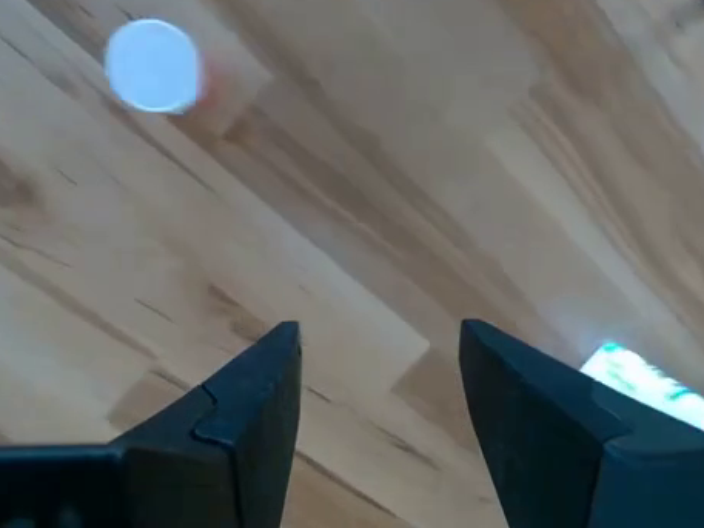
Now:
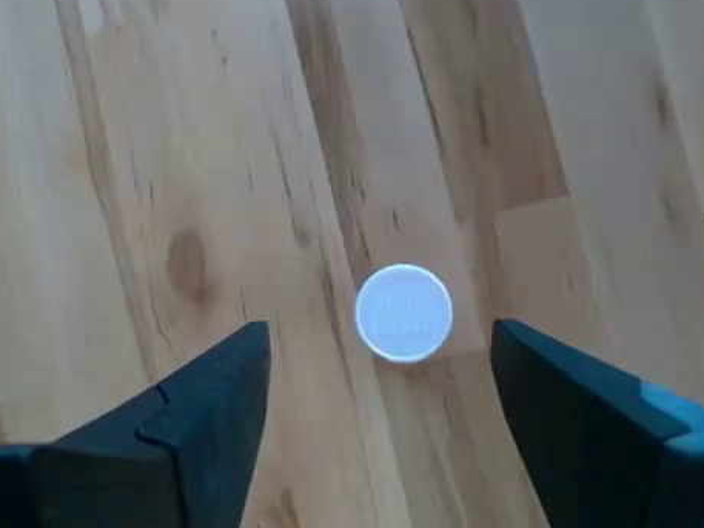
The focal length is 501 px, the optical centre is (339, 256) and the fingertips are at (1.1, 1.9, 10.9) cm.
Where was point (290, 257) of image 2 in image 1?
[69, 108]
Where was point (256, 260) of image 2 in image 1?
[44, 132]
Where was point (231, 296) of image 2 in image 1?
[50, 176]
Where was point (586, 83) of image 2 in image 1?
out of view
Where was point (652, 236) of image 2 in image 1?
out of view
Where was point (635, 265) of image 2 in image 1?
out of view
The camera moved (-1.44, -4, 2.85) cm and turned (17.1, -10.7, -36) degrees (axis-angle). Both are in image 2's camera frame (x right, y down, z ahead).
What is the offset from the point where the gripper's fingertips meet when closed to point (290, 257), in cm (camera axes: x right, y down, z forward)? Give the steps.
Same point in image 1: (69, 108)
Lens distortion: small
With the camera's turn undone = (69, 108) rotated by (-17.1, 10.7, 36) degrees = (265, 171)
Parallax in y = 171 − 257 = -86 px
Pixels from centre = 171 − 256 = -85 px
Depth = (focal length × move down − pixels from centre × move ahead) ÷ parallax = (501 × (-4) − (-85) × 2.85) ÷ (-86) = (-2004 − (-242.25)) ÷ (-86) = -1761.75 ÷ (-86) = 20.5 cm
Right of the camera = (x − centre x) × depth ÷ focal length = (290 − 339) × 20.5 ÷ 501 = -2.0 cm
Down from the camera = (y − centre y) × depth ÷ focal length = (257 − 256) × 20.5 ÷ 501 = 0.0 cm
From the fingertips = (right, down, depth) − fingertips = (-2.0, 0.0, 20.5) − (1.1, 1.9, 10.9) = (-3.1, -1.9, 9.6) cm
Between the fingers? no
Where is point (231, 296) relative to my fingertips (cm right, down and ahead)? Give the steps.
Same point in image 1: (50, 176)
Lens distortion: small
With the camera's turn undone = (50, 176) rotated by (-17.1, 10.7, 36) degrees = (214, 207)
Parallax in y = 207 − 296 = -89 px
Pixels from centre = 207 − 256 = -49 px
Depth = (focal length × move down − pixels from centre × move ahead) ÷ parallax = (501 × (-4) − (-49) × 2.85) ÷ (-89) = (-2004 − (-139.65)) ÷ (-89) = -1864.35 ÷ (-89) = 20.9 cm
Right of the camera = (x − centre x) × depth ÷ focal length = (231 − 339) × 20.9 ÷ 501 = -4.5 cm
Down from the camera = (y − centre y) × depth ÷ focal length = (296 − 256) × 20.9 ÷ 501 = 1.7 cm
From the fingertips = (right, down, depth) − fingertips = (-4.5, 1.7, 20.9) − (1.1, 1.9, 10.9) = (-5.6, -0.2, 10.0) cm
Between the fingers? no
